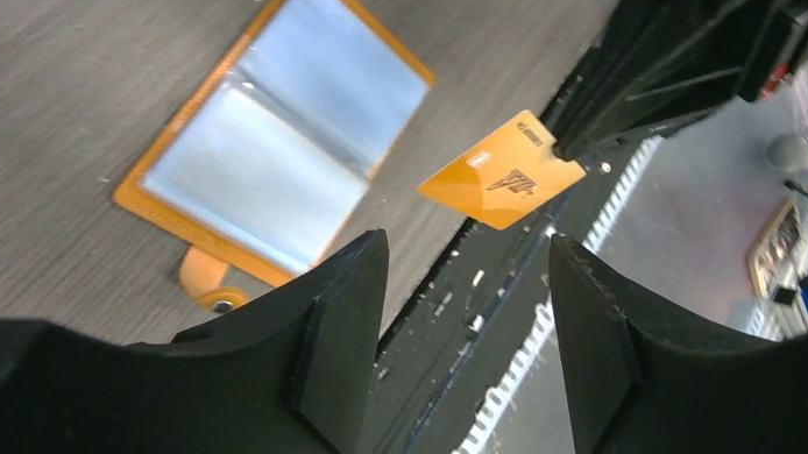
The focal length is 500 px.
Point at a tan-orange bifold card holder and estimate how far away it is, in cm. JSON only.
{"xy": [215, 253], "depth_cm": 25.1}
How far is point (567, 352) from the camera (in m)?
0.114
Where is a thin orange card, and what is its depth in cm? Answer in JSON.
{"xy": [507, 175], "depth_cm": 21.4}
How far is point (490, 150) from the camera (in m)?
0.198
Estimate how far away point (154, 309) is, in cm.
24.0
